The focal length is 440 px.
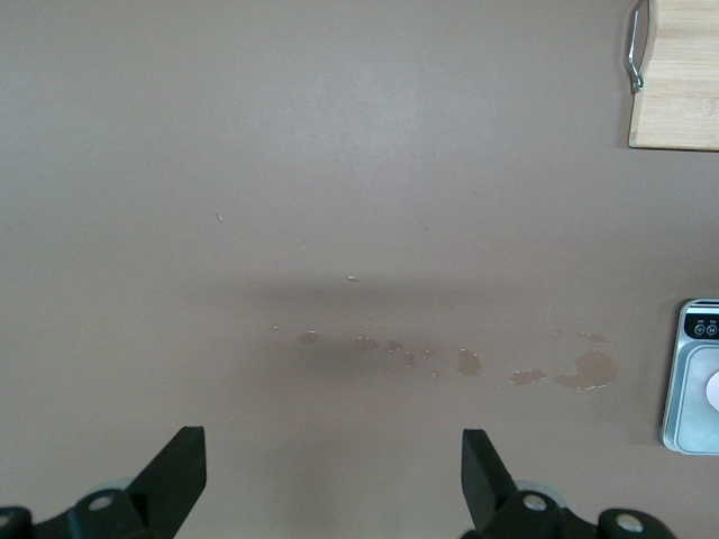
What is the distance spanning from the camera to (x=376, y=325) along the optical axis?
55.6 centimetres

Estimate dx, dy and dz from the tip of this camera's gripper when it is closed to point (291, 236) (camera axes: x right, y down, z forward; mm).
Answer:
(-78, -109, 372)

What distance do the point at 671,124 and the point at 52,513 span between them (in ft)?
3.135

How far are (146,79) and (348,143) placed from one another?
9.75 inches

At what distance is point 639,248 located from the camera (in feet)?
1.744

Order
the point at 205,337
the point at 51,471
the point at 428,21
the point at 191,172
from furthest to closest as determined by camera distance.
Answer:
the point at 51,471 > the point at 205,337 > the point at 191,172 > the point at 428,21

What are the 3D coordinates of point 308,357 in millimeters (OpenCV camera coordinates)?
(-71, 108, 566)

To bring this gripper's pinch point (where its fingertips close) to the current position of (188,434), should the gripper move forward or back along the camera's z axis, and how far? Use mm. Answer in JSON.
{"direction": "back", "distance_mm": 20}

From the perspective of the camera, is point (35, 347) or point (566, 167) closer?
point (566, 167)

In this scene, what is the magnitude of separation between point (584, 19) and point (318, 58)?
30.3cm

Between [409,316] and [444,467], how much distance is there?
0.726 feet

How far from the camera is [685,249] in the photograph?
1.740 feet

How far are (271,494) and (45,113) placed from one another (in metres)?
0.566

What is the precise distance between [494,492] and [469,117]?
18.48 inches

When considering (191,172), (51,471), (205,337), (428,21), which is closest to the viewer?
(428,21)

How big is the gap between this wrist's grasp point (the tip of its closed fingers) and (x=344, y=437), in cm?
45.1

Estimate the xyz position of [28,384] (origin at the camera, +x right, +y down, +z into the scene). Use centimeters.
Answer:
(-45.0, 14.8, 58.1)

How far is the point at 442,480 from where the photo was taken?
23.46 inches

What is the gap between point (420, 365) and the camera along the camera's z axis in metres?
0.565

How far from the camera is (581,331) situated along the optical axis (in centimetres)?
55.3

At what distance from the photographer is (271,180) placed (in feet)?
1.719

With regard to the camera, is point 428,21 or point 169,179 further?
point 169,179

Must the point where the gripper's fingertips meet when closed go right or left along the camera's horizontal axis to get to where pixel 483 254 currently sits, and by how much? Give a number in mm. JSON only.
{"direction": "right", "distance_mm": 159}

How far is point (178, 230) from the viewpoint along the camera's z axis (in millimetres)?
538

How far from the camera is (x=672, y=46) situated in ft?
1.571

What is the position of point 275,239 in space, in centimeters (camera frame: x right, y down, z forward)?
(-10.7, -4.3, 53.8)

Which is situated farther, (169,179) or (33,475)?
(33,475)
